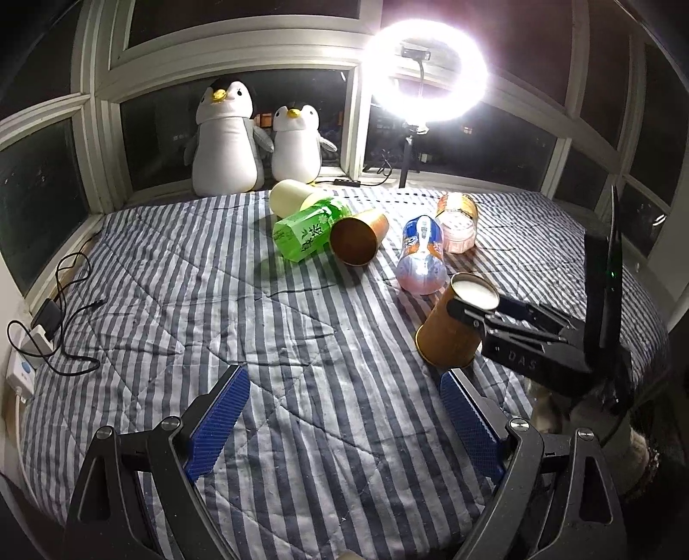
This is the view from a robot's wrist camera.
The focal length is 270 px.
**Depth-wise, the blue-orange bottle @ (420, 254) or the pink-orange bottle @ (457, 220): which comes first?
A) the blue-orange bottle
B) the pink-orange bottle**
A

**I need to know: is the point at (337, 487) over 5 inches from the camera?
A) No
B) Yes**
B

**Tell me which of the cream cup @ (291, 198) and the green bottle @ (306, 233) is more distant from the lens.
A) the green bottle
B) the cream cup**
B

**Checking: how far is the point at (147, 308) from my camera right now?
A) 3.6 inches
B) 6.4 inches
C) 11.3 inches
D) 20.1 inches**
C

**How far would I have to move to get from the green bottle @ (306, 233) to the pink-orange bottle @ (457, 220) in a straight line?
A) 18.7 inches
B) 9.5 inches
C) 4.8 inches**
B

